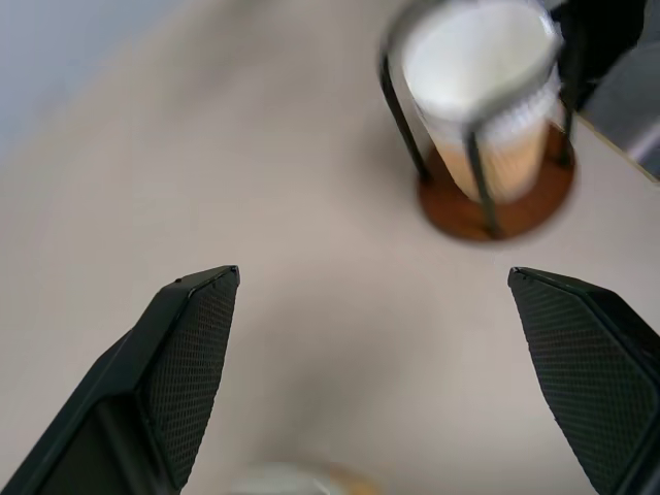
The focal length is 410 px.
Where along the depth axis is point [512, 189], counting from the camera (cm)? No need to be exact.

Approximately 24 centimeters

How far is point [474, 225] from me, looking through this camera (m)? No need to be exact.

Approximately 0.26 meters

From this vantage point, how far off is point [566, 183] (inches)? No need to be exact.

Approximately 10 inches

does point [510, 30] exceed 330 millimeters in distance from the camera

No

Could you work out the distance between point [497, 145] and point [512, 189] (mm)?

Approximately 51 millimeters

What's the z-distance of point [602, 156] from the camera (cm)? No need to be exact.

Approximately 25 centimeters

